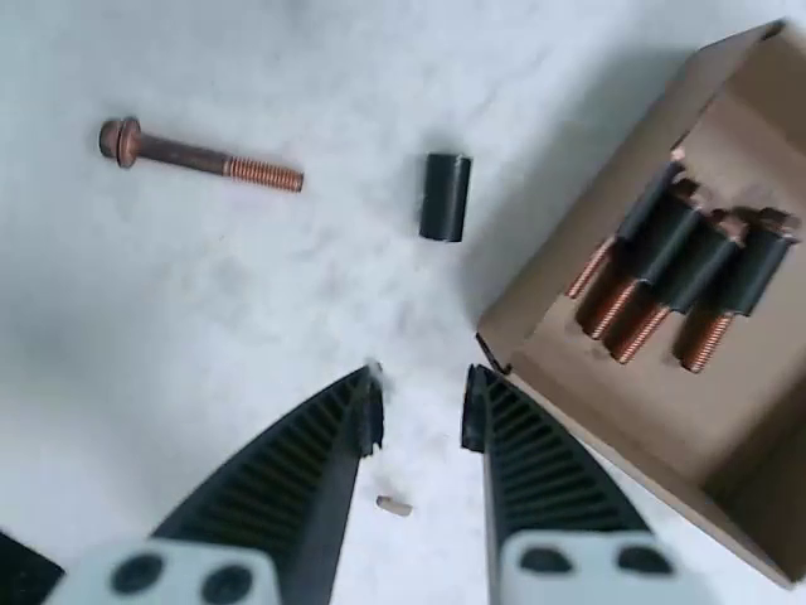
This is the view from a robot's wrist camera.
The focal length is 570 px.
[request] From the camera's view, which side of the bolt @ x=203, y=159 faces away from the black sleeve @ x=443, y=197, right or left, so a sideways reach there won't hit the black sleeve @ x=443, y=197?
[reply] Left.
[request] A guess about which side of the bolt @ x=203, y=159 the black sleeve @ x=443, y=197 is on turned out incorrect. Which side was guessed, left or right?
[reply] Left.
